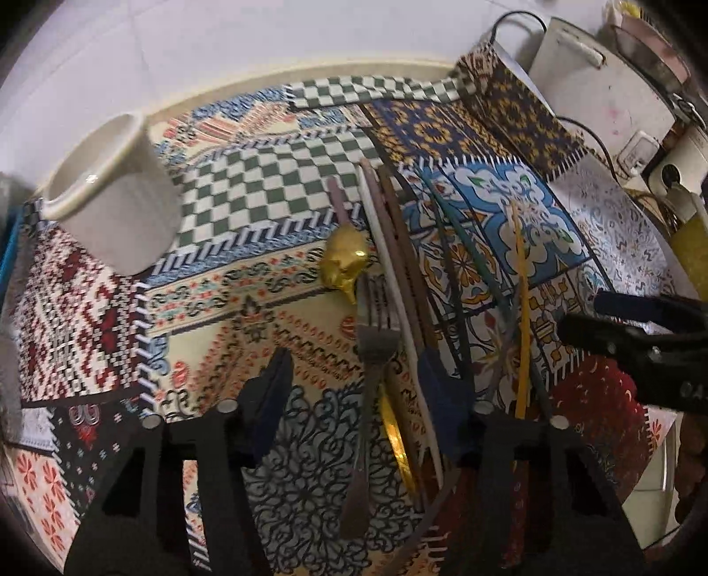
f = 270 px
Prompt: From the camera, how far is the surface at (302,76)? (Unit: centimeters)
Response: 24.2 centimeters

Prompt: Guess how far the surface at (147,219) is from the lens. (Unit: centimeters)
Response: 13.6 centimeters

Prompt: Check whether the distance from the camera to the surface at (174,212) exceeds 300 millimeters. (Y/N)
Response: N

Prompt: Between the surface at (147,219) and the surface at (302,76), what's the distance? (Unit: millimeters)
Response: 237 millimeters

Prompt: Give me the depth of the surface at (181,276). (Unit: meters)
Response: 0.158 meters

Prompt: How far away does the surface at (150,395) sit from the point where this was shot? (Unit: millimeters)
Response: 123 millimeters

